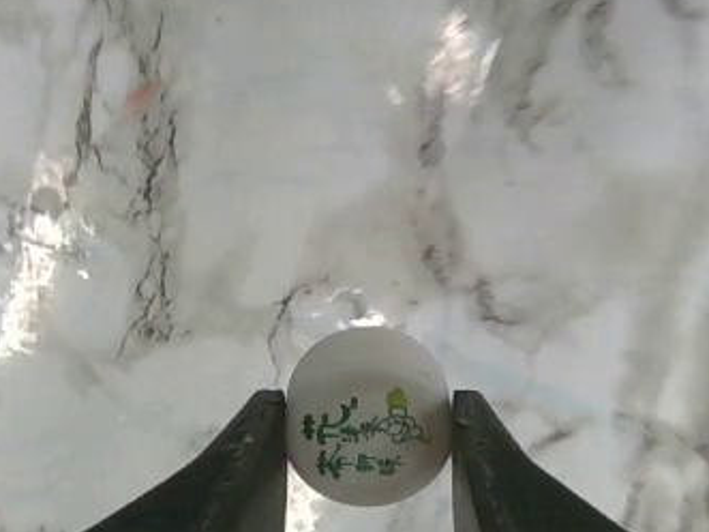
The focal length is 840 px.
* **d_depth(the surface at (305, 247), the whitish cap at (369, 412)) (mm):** 112
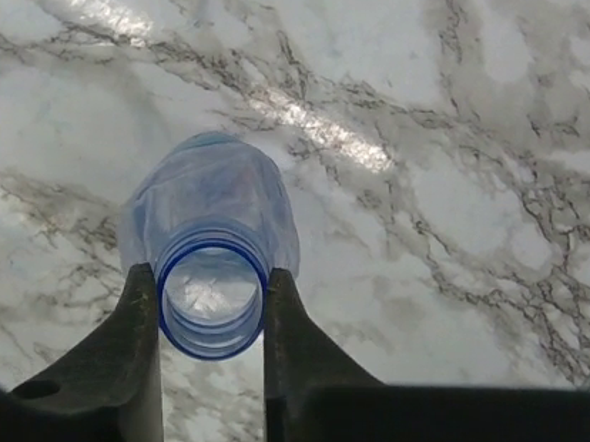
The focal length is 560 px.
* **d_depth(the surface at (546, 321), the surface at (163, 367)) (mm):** 288
